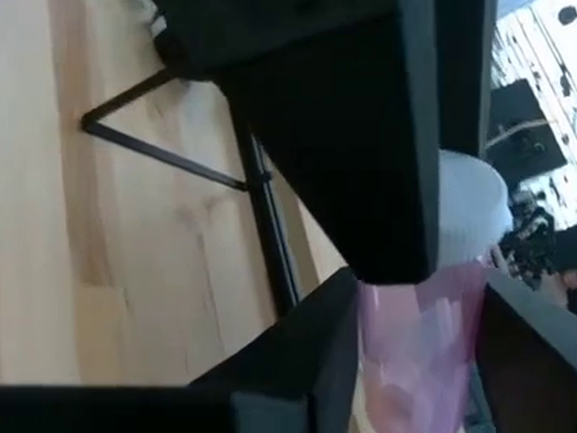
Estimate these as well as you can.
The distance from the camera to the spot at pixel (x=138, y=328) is 351 mm.
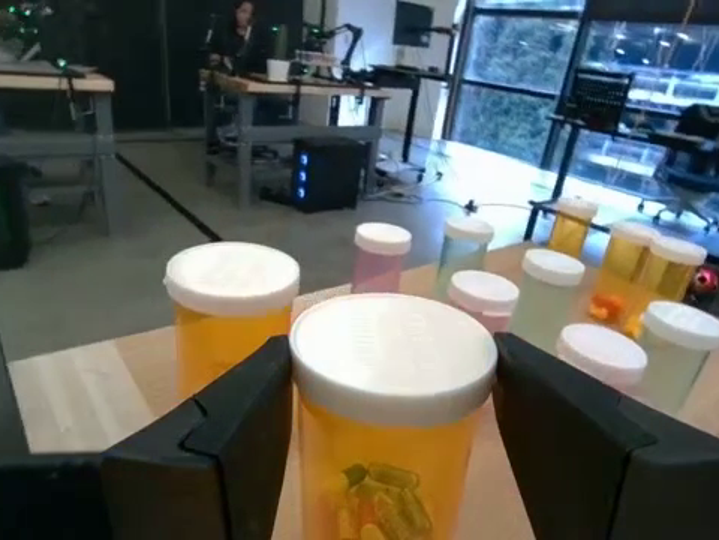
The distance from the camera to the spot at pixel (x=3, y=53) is 2339 mm.
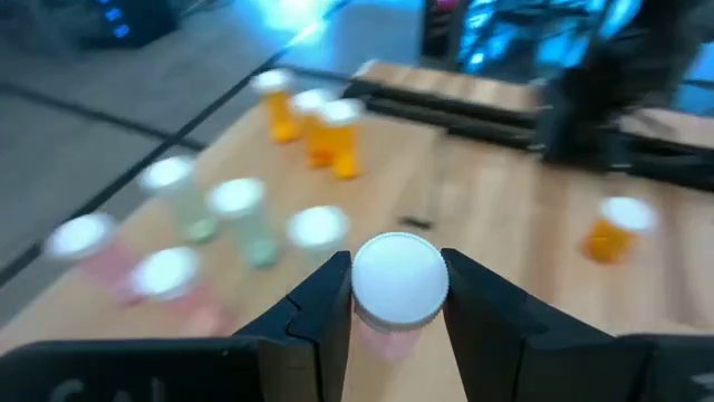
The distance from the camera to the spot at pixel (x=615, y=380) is 41 mm.
